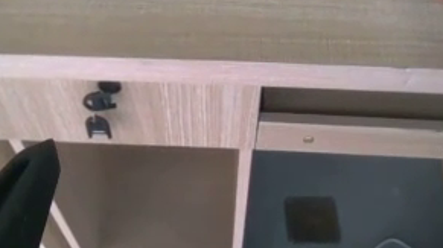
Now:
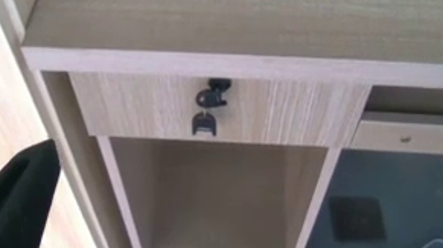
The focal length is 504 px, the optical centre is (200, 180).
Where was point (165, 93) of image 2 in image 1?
[59, 96]
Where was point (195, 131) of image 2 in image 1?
[91, 134]
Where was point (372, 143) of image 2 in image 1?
[277, 144]
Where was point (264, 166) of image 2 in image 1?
[214, 167]
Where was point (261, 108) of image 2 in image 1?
[157, 111]
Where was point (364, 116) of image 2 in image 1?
[261, 117]
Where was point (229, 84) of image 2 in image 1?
[119, 87]
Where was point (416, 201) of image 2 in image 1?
[371, 201]
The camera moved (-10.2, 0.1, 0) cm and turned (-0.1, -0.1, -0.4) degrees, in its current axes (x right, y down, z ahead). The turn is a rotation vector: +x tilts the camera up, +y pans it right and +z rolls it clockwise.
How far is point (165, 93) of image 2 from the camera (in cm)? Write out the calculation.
Same point in image 1: (59, 96)
Lens distortion: small
Corrected for the turn = (59, 96) rotated by (0.1, 0.1, 0.4) degrees = (60, 94)
Parallax in x = 60 - 165 = -105 px
Pixels from centre = 60 - 200 = -140 px
Depth = (focal length × move right - pixels from centre × move ahead) / parallax = (504 × (-10.2) - (-140) × 0) / (-105) = (-5140.8 - 0) / (-105) = -5140.8 / (-105) = 49.0 cm
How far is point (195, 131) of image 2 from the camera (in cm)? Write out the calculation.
Same point in image 1: (91, 134)
Lens distortion: small
Corrected for the turn = (91, 134) rotated by (0.1, 0.1, 0.4) degrees = (92, 132)
Parallax in x = 92 - 195 = -103 px
Pixels from centre = 92 - 200 = -108 px
Depth = (focal length × move right - pixels from centre × move ahead) / parallax = (504 × (-10.2) - (-108) × 0) / (-103) = (-5140.8 - 0) / (-103) = -5140.8 / (-103) = 49.9 cm
